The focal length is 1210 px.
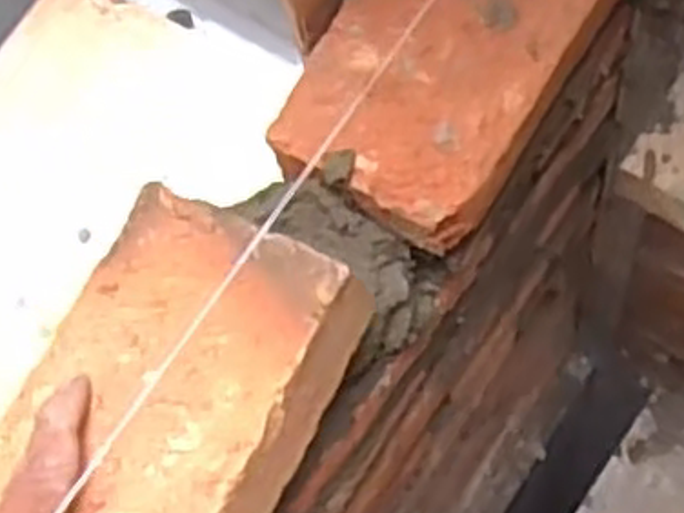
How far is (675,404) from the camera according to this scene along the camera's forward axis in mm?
1199

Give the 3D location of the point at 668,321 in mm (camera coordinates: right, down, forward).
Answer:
(294, 58, 1063)

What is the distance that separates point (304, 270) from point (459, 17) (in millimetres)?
157

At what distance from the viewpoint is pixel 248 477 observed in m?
0.447

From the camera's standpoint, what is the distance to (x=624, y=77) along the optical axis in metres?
0.706

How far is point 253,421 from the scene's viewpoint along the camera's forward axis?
0.449 m

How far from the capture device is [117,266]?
48.4 cm

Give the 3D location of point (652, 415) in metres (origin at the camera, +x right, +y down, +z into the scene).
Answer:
(0.313, 0.161, 1.188)

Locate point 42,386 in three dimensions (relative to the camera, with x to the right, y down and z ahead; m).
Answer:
(-0.112, 0.050, 0.473)

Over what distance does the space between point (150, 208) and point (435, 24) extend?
15.7cm

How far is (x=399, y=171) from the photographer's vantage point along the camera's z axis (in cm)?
53.2

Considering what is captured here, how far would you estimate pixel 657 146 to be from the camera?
0.657m

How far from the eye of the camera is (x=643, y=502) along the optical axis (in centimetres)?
116.6

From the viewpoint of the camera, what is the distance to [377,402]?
1.948ft
